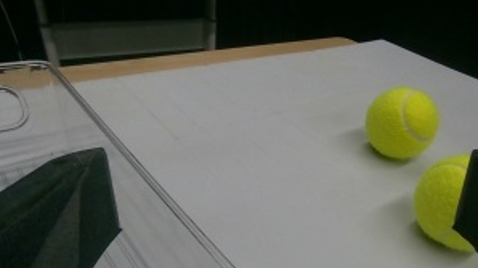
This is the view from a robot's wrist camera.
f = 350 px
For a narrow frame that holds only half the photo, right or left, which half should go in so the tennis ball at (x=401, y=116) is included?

Right.

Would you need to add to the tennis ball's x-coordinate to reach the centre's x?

No.

